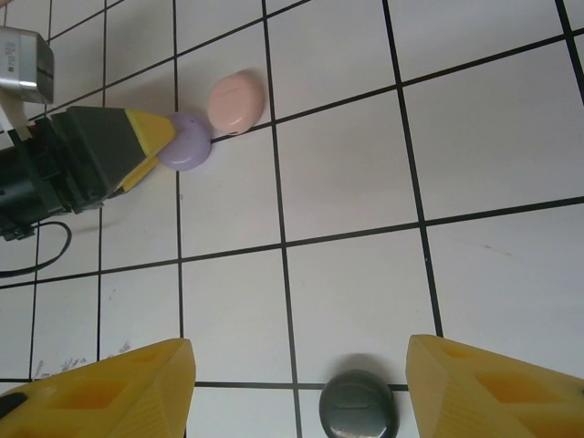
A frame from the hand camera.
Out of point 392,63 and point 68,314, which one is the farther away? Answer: point 68,314
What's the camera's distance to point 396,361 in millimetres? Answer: about 226 mm
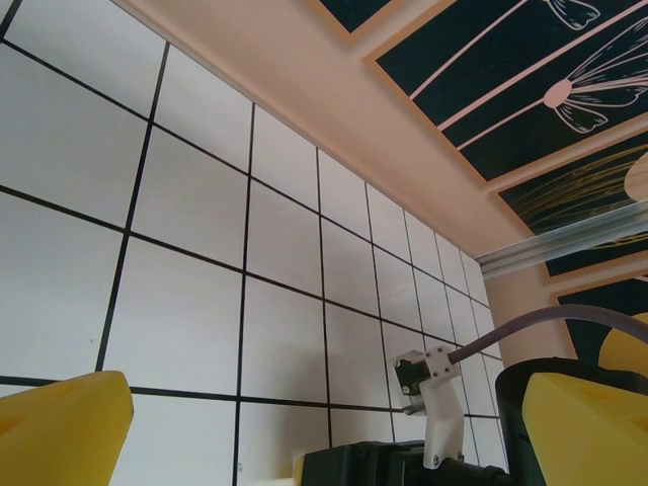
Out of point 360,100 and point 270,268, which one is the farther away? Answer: point 360,100
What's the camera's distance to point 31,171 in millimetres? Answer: about 238 mm
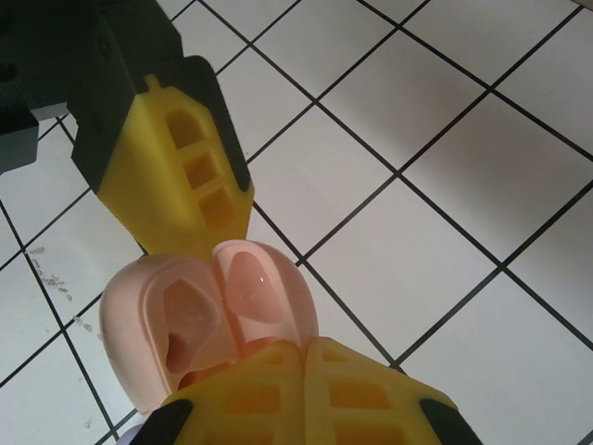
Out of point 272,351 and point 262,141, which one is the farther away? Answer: point 262,141
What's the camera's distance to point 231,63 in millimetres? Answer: about 358 mm
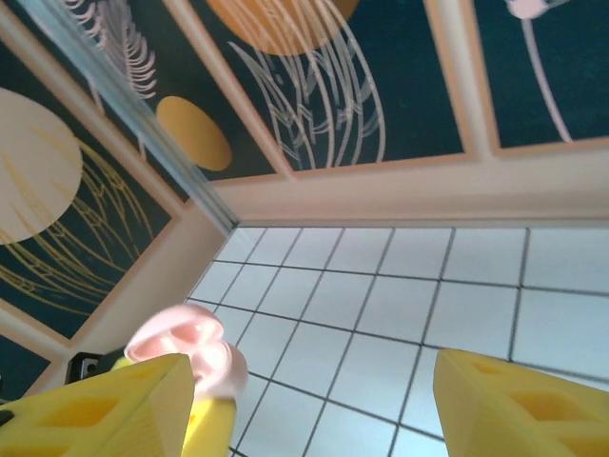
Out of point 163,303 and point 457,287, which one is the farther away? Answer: point 163,303
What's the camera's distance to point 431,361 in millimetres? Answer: about 454 mm
